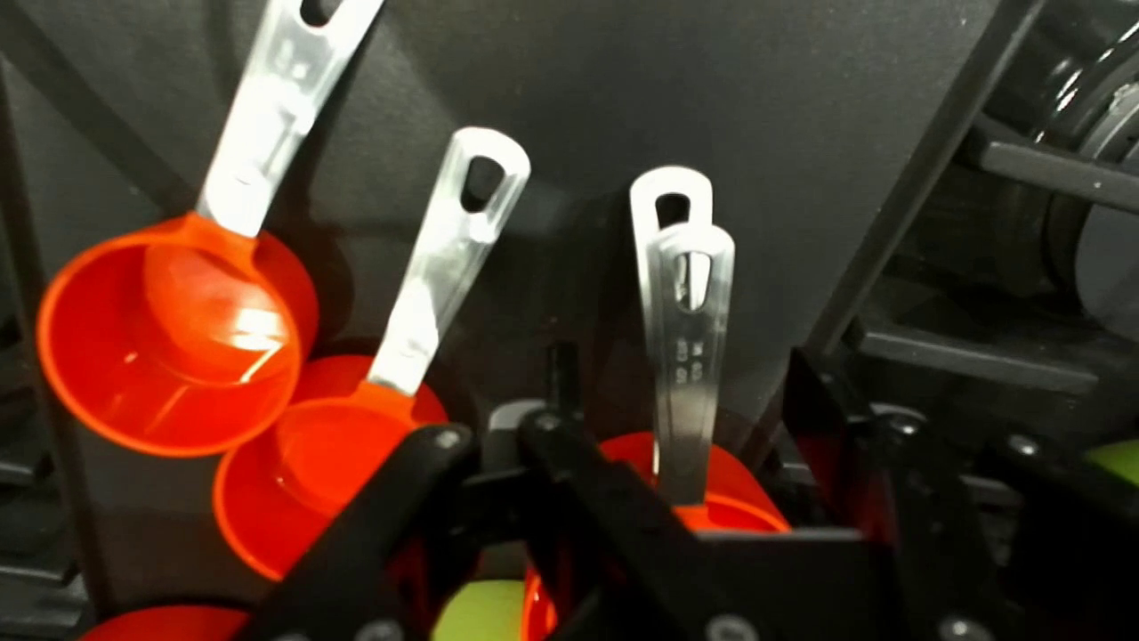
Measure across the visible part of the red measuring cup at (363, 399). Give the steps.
Real size ≈ 13.2 cm
Endpoints: (246, 563), (529, 167)
Size in pixels = sqrt((529 - 246)^2 + (563 - 167)^2) = 487 px
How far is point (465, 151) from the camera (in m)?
0.16
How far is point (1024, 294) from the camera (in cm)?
25.2
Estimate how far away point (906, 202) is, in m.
0.17
